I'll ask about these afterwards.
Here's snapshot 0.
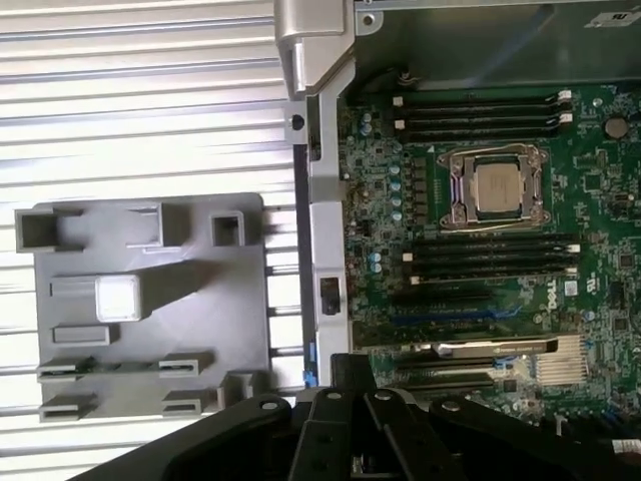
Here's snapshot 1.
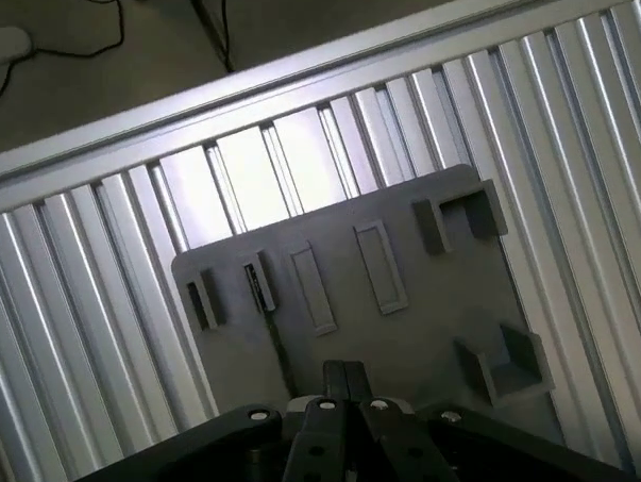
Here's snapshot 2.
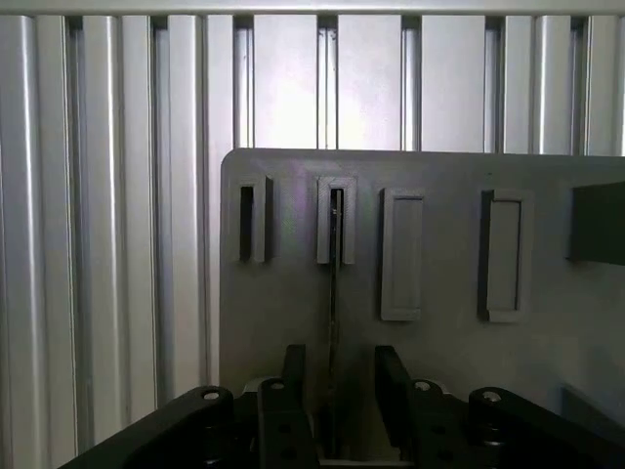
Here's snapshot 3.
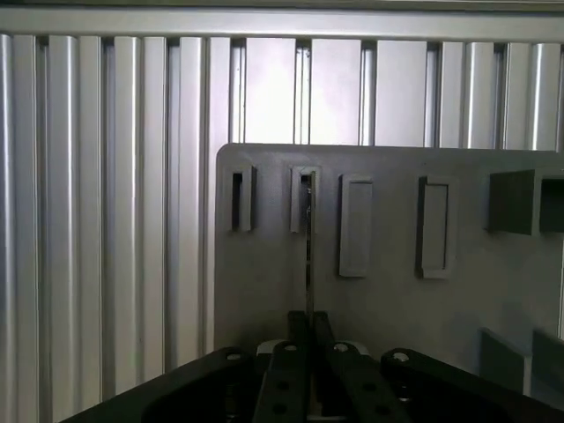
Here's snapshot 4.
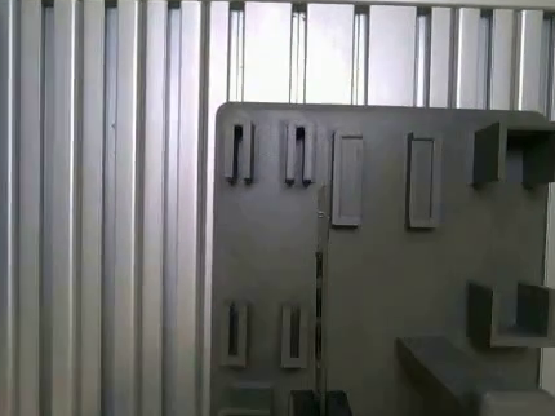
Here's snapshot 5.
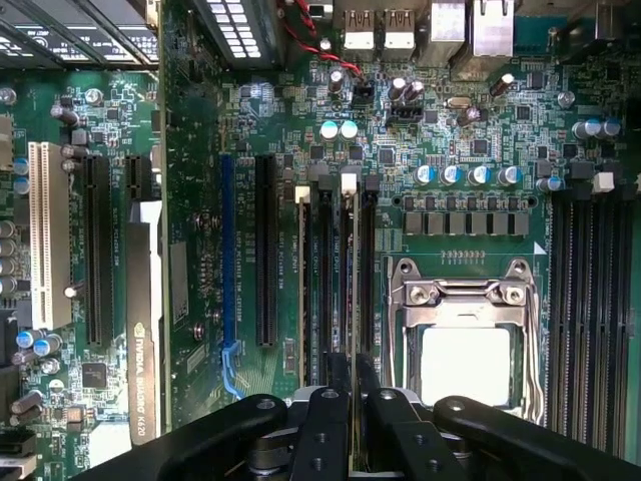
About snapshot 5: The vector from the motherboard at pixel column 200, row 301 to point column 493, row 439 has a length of 10.8 cm.
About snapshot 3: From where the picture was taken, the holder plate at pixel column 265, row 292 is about 20.8 cm away.
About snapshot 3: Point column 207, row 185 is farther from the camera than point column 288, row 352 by 10.7 cm.
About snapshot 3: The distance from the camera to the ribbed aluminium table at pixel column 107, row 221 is 21.6 cm.
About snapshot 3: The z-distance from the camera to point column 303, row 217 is 20.1 cm.
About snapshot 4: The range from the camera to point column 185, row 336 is 32.0 cm.
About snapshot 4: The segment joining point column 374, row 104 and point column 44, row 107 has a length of 21.1 cm.
